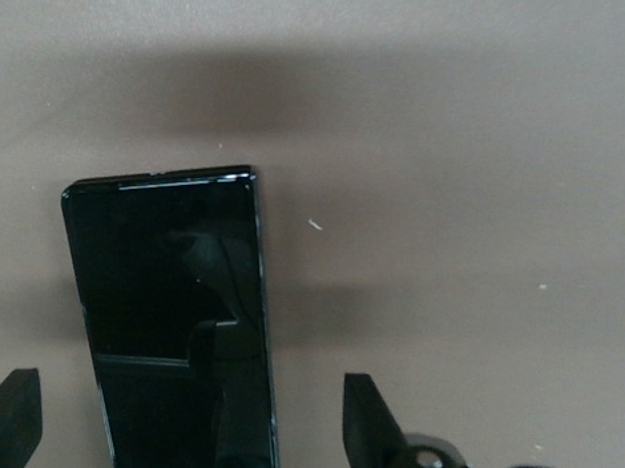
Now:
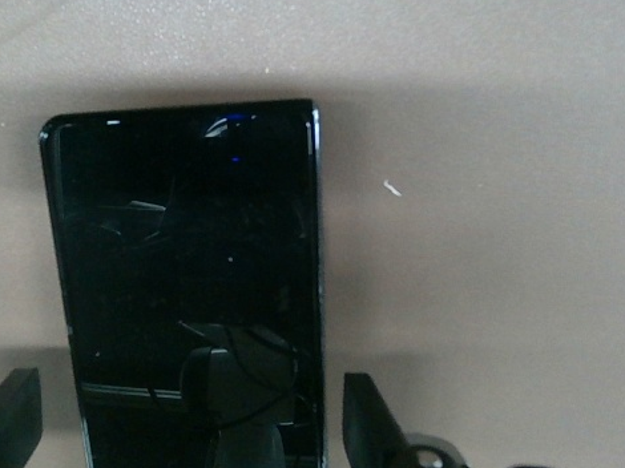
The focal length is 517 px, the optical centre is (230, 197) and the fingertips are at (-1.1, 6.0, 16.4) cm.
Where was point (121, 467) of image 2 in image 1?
[130, 424]
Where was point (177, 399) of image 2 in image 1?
[185, 367]
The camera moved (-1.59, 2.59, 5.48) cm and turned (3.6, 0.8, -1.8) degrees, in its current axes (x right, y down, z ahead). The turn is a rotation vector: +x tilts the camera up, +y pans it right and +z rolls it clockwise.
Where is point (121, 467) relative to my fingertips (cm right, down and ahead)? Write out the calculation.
Match in image 1: (130, 424)
Lens distortion: small, but there's too little parallax to triangulate reliably
Depth by eye ≈ 15.1 cm
Right of the camera = (x − centre x) × depth ÷ focal length = (121 − 230) × 15.1 ÷ 517 = -3.2 cm
Down from the camera = (y − centre y) × depth ÷ focal length = (467 − 197) × 15.1 ÷ 517 = 7.9 cm
Offset = (right, down, depth) − fingertips = (-3.2, 7.9, 15.1) − (-1.1, 6.0, 16.4) = (-2.1, 1.9, -1.3) cm
Between the fingers? no
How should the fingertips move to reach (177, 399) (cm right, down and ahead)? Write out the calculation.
Match in image 1: (185, 367)
Lens distortion: small
With the camera's turn undone = (185, 367) rotated by (-3.6, -0.8, 1.8) degrees = (171, 402)
Shift in x = 171 − 177 = -6 px, too small to triangulate
Depth by eye ≈ 14.4 cm
Right of the camera = (x − centre x) × depth ÷ focal length = (177 − 230) × 14.4 ÷ 517 = -1.5 cm
Down from the camera = (y − centre y) × depth ÷ focal length = (399 − 197) × 14.4 ÷ 517 = 5.6 cm
Offset = (right, down, depth) − fingertips = (-1.5, 5.6, 14.4) − (-1.1, 6.0, 16.4) = (-0.4, -0.4, -2.0) cm
Between the fingers? yes
